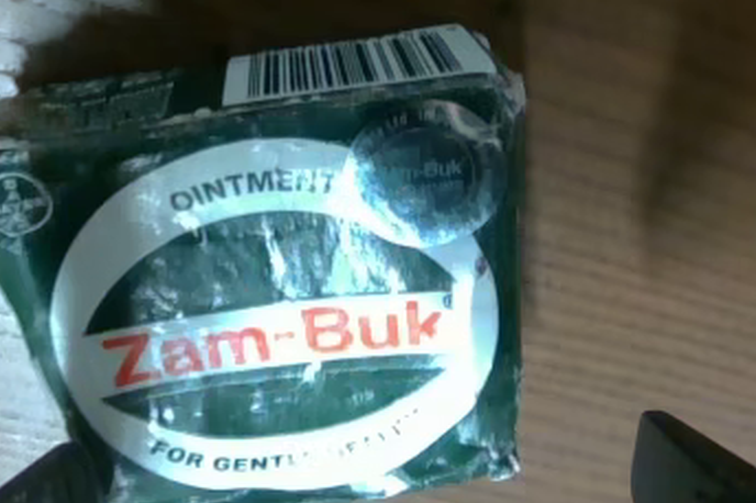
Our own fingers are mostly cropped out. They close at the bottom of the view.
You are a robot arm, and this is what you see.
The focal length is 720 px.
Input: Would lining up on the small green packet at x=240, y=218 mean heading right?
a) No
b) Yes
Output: a)
